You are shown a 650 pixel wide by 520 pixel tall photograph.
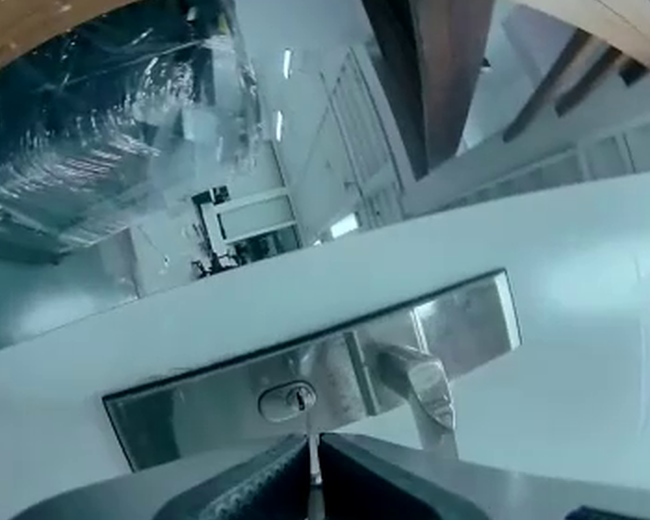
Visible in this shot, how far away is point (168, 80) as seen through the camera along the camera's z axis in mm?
550

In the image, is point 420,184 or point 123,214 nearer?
point 123,214

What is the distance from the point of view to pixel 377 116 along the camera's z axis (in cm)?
262.0

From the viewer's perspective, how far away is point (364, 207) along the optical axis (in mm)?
3405

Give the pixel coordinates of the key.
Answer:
(311, 463)

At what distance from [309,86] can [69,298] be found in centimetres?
352.3

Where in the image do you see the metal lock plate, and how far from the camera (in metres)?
(190,426), 0.157 metres

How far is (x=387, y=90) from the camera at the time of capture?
2.35m

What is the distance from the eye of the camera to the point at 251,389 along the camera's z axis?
17.0cm

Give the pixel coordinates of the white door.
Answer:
(589, 366)

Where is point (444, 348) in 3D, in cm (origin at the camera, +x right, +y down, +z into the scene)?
(9.3, 6.6, 20.0)

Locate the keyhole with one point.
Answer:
[294, 400]

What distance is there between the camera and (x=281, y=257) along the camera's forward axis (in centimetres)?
19.5

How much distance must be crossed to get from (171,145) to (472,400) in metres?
0.84

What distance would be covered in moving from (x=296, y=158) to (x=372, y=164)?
76.37 inches

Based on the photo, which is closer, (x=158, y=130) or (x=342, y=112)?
(x=158, y=130)

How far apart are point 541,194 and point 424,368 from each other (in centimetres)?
25.3

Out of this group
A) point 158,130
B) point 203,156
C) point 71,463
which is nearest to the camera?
point 71,463

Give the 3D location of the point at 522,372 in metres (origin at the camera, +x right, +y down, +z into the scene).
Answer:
(0.195, 0.103, 0.229)

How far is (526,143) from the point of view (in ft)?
4.38

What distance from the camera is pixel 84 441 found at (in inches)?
5.69
